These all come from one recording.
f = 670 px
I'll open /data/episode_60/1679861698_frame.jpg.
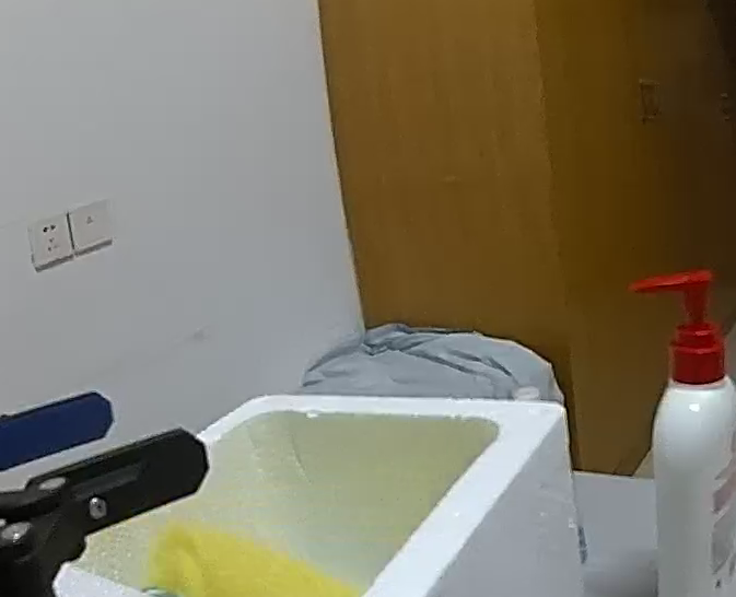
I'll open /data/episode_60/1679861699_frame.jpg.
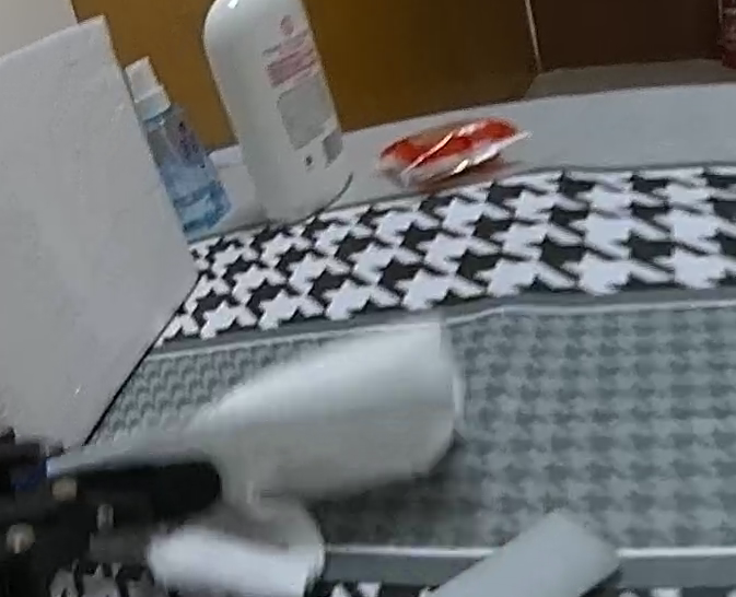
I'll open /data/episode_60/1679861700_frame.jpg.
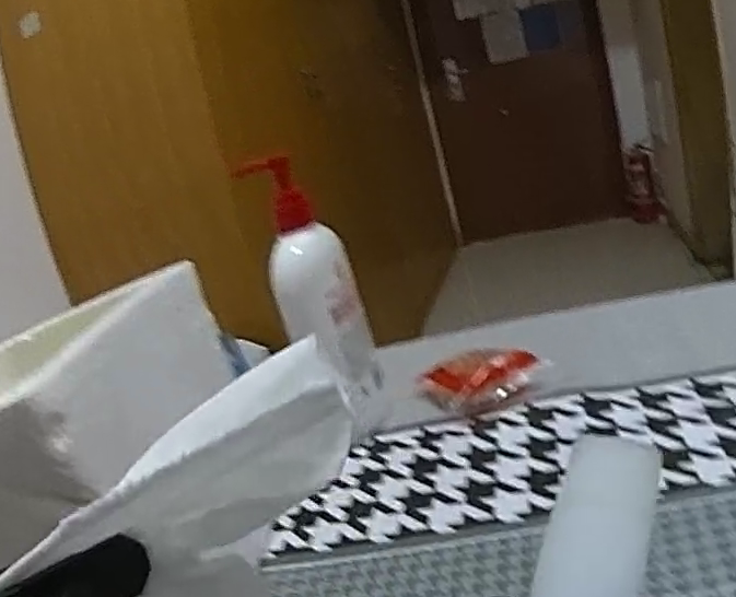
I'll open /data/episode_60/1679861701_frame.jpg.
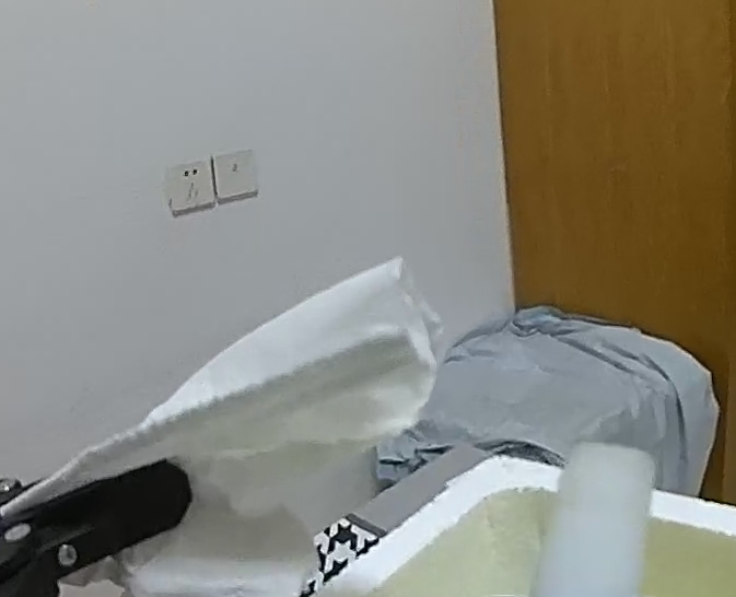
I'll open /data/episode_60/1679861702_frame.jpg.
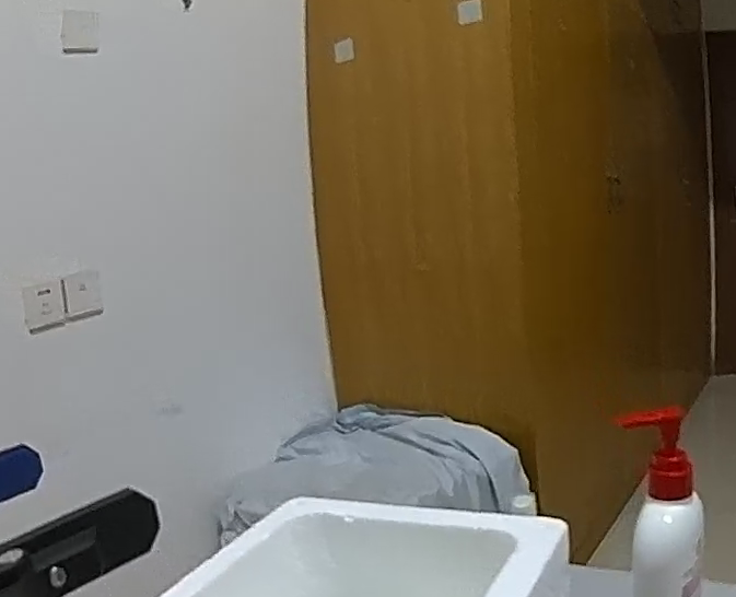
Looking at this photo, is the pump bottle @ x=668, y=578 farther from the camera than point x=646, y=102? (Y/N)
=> N
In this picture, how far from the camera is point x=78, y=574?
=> The estimated depth of point x=78, y=574 from the camera is 0.5 ft.
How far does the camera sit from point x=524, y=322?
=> The distance from the camera to point x=524, y=322 is 4.9 ft.
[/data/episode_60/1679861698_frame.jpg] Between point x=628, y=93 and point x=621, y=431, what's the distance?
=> Straight-line distance, point x=628, y=93 to point x=621, y=431: 3.2 ft.
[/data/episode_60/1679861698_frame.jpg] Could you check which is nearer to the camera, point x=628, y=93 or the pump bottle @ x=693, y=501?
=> In the comparison between point x=628, y=93 and the pump bottle @ x=693, y=501, the closer to the camera is the pump bottle @ x=693, y=501.
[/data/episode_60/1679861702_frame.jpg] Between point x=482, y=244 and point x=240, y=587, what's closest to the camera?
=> When point x=482, y=244 and point x=240, y=587 are compared by distance to the camera, the closer is point x=240, y=587.
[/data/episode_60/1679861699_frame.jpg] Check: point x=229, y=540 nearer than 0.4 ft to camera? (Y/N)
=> N
